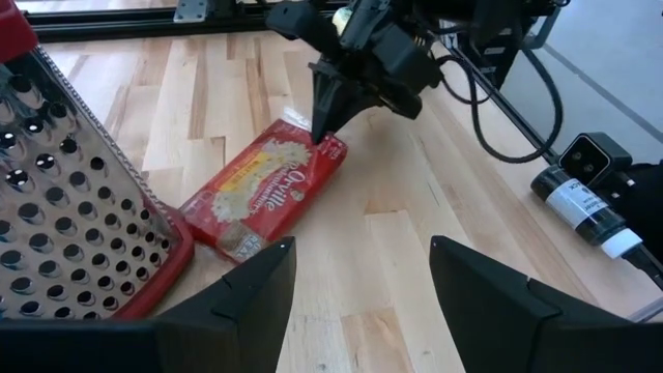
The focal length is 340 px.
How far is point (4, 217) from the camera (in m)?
0.153
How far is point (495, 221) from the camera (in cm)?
32.4
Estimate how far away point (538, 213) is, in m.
0.331
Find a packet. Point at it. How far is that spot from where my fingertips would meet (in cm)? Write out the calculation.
Where the fingertips would meet: pixel (365, 248), depth ≈ 11.0 cm
Packet: pixel (264, 187), depth ≈ 31.1 cm
Ahead = object depth - fingertip depth = 31.1 - 11.0 = 20.1 cm
Right of the fingertips ≈ -7.5 cm
Down from the fingertips ≈ -2.1 cm
Straight-line distance = √(ahead² + right² + down²) = √(20.1² + (-7.5)² + (-2.1)²) = 21.6 cm
